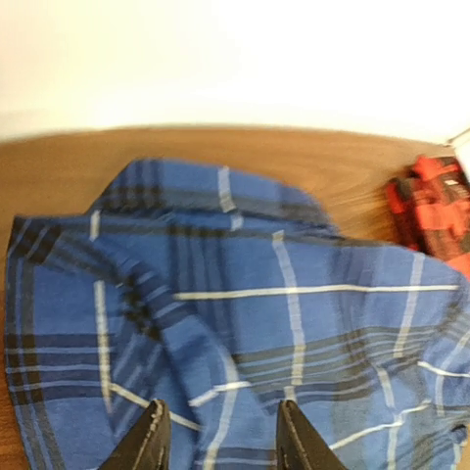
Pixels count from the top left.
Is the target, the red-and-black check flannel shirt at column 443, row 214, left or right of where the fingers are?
Right.
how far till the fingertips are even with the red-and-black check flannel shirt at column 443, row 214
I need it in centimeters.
24.8 centimeters.
